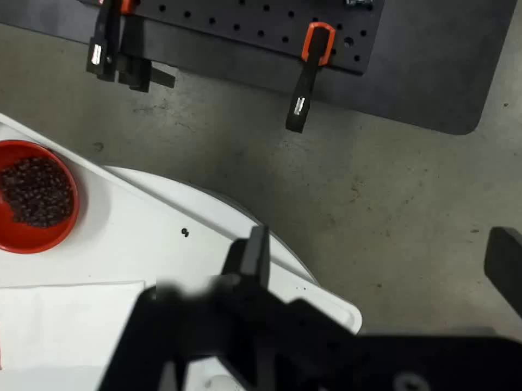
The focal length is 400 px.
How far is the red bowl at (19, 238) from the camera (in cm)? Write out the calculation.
Real size ≈ 16.3 cm
Edge pixels: (18, 140), (18, 252)
Size in the image = 252 − 140 = 112 px
Distance from the camera = focal length × real size / size in the image = 400 × 16.3 / 112 = 58.2 cm
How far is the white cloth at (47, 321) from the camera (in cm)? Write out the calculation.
Real size ≈ 13.6 cm
Edge pixels: (46, 286), (50, 366)
Size in the image = √((50 − 46)² + (366 − 286)²) = 80 px
Distance from the camera = focal length × real size / size in the image = 400 × 13.6 / 80 = 68.0 cm
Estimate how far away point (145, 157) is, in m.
1.358
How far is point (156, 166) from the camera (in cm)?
136.3
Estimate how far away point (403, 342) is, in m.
0.094
